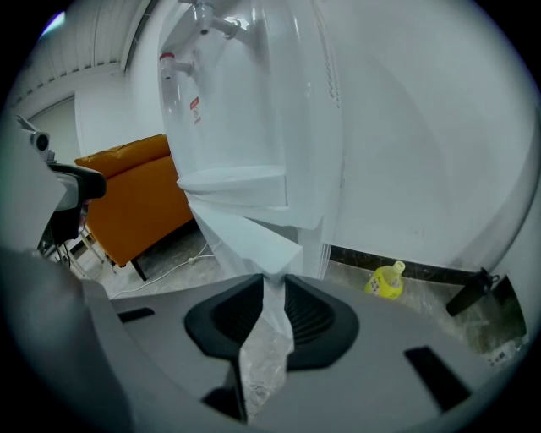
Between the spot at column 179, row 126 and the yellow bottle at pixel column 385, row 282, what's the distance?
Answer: Straight line: 61.2 cm.
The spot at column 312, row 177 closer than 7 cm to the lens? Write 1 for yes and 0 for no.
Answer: 0
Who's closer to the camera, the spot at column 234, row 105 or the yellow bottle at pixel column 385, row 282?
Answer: The spot at column 234, row 105, it seems.
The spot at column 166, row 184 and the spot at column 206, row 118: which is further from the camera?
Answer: The spot at column 166, row 184 is the farther one.
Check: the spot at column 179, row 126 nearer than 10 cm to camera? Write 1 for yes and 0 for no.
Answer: 0
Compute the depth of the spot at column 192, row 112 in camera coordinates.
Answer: Estimated at 16.4 cm.
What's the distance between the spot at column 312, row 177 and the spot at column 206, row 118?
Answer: roughly 18.7 cm
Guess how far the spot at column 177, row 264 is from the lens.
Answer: Maybe 57.9 cm.
